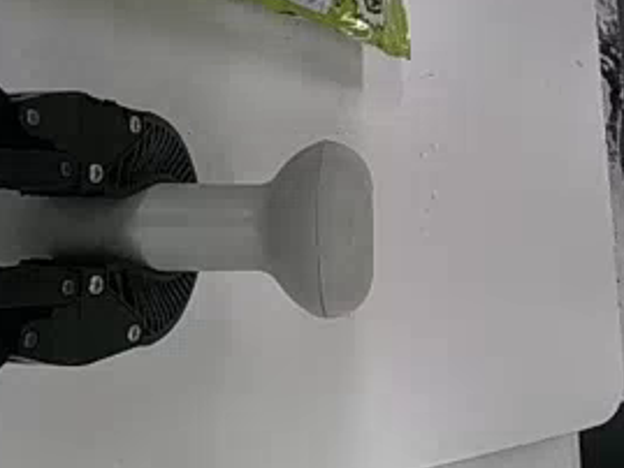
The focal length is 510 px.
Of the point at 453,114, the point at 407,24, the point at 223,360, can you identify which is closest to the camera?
the point at 223,360

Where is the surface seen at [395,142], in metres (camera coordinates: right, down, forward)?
(0.057, -0.062, 0.338)

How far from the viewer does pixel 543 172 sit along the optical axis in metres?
0.405

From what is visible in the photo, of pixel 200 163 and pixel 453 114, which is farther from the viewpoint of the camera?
pixel 453 114

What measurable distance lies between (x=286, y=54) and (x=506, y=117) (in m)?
0.191

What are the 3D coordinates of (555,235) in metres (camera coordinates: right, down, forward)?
(0.202, 0.001, 0.403)

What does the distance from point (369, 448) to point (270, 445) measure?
66mm

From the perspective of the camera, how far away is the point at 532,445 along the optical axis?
40.8 cm

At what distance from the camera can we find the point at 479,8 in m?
0.390

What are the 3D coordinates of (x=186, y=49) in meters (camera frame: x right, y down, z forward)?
(-0.068, -0.102, 0.281)

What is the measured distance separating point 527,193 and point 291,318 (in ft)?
0.743

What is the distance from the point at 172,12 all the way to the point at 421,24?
0.178 m

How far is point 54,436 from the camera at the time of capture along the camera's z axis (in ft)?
0.774

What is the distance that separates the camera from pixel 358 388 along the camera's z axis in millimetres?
307

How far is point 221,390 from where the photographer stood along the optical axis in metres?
0.271

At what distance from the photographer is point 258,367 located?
0.281 metres

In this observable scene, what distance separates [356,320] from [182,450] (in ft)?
0.390

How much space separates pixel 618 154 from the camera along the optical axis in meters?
1.728

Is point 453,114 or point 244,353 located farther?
point 453,114

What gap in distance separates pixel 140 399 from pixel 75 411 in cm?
2.8

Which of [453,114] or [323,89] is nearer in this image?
[323,89]

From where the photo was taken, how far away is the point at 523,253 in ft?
1.257

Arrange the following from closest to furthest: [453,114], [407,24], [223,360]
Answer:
[223,360] → [407,24] → [453,114]
